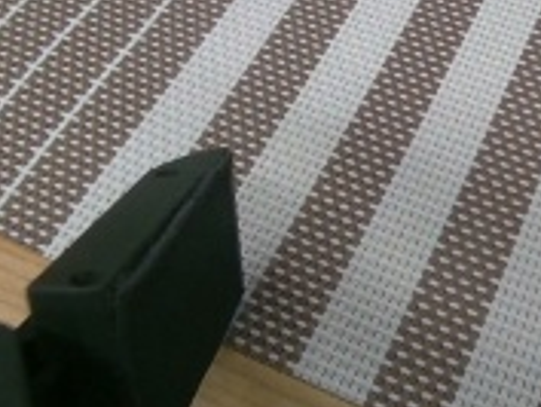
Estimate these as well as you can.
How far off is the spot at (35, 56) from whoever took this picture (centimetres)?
13.7cm
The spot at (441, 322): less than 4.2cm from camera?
no
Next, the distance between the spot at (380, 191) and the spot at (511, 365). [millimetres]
35mm
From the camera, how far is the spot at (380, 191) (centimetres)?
11.0cm
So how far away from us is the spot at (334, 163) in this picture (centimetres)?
11.4cm
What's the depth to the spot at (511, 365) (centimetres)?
9.4cm
